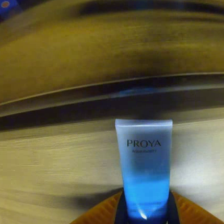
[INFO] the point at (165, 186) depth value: 0.101 m
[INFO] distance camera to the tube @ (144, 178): 0.101 m
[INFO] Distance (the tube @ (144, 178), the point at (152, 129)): 0.039 m
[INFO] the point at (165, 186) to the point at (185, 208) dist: 0.025 m
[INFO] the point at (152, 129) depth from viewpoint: 0.096 m
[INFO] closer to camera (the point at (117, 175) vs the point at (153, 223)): The point at (153, 223)
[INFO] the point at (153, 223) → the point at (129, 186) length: 0.042 m
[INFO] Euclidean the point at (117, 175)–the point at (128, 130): 0.064 m
